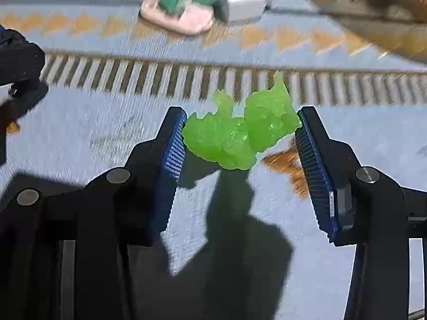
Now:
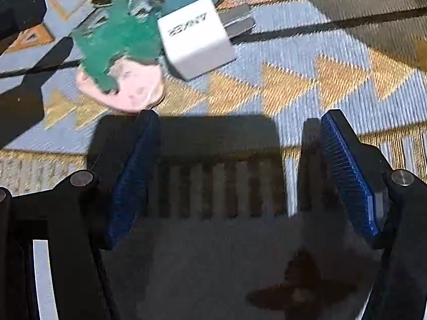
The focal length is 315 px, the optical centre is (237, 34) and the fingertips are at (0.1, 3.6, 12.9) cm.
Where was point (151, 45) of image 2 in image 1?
out of view
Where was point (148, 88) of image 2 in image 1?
[203, 20]
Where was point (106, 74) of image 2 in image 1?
[175, 5]
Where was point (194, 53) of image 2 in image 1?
[245, 1]
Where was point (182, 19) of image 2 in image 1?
out of view
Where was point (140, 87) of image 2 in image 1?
[197, 19]
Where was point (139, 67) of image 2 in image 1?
[196, 8]
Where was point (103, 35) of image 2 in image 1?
out of view
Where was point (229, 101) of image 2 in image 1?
[255, 39]
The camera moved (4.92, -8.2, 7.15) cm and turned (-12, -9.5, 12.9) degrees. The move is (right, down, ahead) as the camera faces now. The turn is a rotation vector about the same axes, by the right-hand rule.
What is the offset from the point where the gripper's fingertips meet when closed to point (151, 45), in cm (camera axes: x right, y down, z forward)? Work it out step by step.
In image 1: out of view, so can't triangulate
Estimated depth ≈ 15.1 cm
Right of the camera = (x − centre x) × depth / focal length = (151 − 237) × 15.1 / 315 = -4.1 cm
Down from the camera = (y − centre y) × depth / focal length = (45 − 34) × 15.1 / 315 = 0.5 cm
Offset = (right, down, depth) − fingertips = (-4.1, 0.5, 15.1) − (0.1, 3.6, 12.9) = (-4.2, -3.1, 2.2) cm
Is that point where the fingertips would close? no
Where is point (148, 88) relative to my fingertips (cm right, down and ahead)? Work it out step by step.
In image 1: (203, 20)
Lens distortion: small
With the camera's turn undone = (203, 20) rotated by (12, 9.5, -12.9) degrees = (245, -45)
Disparity in y = -45 − 88 = -133 px
Pixels from centre = -45 − 34 = -79 px
Depth = (focal length × move down − pixels from centre × move ahead) / disparity = (315 × (-8.2) − (-79) × 7.15) / (-133) = (-2583 − (-564.85)) / (-133) = -2018.15 / (-133) = 15.2 cm
Right of the camera ≈ -4.5 cm
Down from the camera ≈ 2.7 cm
Offset = (right, down, depth) − fingertips = (-4.5, 2.7, 15.2) − (0.1, 3.6, 12.9) = (-4.6, -0.9, 2.3) cm
Is that point where the fingertips would close? no
